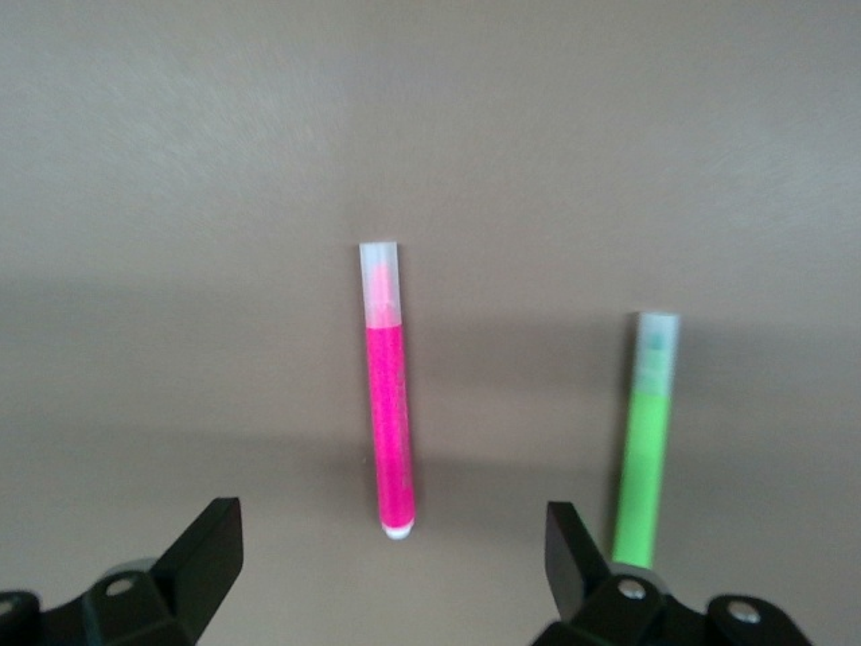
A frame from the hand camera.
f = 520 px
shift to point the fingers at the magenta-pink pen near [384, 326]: 9 mm to the left, 53 mm up
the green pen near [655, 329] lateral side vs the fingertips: right
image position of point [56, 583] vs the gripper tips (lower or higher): lower
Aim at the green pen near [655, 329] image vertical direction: up
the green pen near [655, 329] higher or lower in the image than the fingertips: higher
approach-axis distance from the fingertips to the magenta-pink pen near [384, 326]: 58 mm
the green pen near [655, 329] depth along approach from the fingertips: 59 mm
